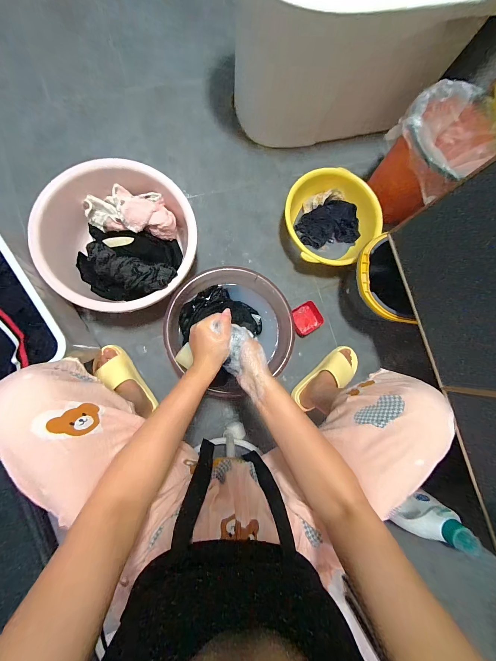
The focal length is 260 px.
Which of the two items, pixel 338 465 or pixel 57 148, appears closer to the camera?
pixel 338 465

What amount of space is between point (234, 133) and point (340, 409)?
87.5cm

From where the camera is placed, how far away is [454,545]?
587mm

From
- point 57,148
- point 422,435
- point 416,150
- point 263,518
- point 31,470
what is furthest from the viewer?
point 57,148

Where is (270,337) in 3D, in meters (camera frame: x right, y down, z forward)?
(0.066, 0.021, 0.755)

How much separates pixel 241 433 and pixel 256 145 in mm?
887

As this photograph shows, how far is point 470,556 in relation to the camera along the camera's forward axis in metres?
0.565

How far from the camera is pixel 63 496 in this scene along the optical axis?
1.112 ft

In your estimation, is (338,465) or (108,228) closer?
(338,465)

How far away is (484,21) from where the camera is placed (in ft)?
2.074

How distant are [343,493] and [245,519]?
0.505 ft

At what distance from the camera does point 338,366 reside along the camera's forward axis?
77.0 cm

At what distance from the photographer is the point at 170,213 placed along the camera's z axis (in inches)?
28.46

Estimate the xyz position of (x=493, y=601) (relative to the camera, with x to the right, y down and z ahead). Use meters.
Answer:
(0.484, 0.536, 0.520)

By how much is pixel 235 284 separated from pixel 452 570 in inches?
32.68

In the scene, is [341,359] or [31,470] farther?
[341,359]

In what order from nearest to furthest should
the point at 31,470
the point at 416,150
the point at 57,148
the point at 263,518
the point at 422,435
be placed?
the point at 31,470, the point at 422,435, the point at 263,518, the point at 416,150, the point at 57,148

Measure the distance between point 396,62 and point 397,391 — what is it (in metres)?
0.796

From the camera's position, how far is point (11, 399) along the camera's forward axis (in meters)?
0.302

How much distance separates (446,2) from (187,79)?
2.226ft

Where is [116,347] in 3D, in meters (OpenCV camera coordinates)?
(-0.370, 0.049, 0.740)

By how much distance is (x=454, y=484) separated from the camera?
0.654m

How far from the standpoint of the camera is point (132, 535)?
30.9cm
